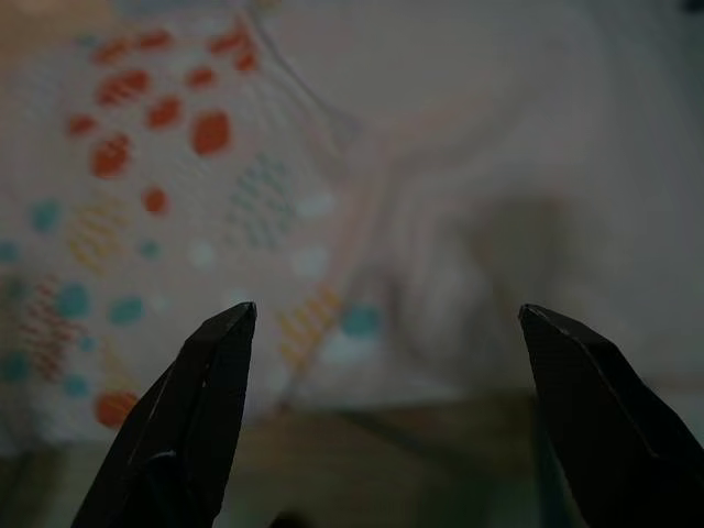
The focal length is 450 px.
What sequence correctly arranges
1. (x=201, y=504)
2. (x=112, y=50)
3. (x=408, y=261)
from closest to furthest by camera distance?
(x=201, y=504) < (x=408, y=261) < (x=112, y=50)

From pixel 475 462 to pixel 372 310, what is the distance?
0.54 meters

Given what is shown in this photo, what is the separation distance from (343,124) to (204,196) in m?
0.11

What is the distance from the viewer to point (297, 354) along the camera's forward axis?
0.883 feet

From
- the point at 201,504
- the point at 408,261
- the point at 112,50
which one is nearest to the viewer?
the point at 201,504

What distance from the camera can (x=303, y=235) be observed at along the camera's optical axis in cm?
27.7

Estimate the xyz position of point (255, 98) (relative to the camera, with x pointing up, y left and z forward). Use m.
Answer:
(0.112, 0.067, 0.310)

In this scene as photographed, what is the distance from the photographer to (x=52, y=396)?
314mm

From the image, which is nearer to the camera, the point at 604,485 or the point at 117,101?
the point at 604,485

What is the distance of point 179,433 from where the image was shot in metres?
0.07

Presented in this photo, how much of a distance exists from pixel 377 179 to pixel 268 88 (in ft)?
0.36

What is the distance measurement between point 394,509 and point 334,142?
2.728 ft

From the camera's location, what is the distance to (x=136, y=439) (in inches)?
2.78

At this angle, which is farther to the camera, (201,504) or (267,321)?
(267,321)

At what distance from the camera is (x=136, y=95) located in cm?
34.3

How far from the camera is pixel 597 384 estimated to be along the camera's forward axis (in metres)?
0.08

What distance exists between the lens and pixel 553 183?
0.815 ft

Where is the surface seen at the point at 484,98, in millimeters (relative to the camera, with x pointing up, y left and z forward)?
(97, -80, 269)

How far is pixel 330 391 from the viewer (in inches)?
10.76

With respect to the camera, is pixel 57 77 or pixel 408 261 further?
pixel 57 77

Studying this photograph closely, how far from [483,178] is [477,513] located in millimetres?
787

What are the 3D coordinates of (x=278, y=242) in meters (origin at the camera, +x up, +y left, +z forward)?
(0.010, 0.046, 0.280)

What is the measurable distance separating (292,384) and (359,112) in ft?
0.58
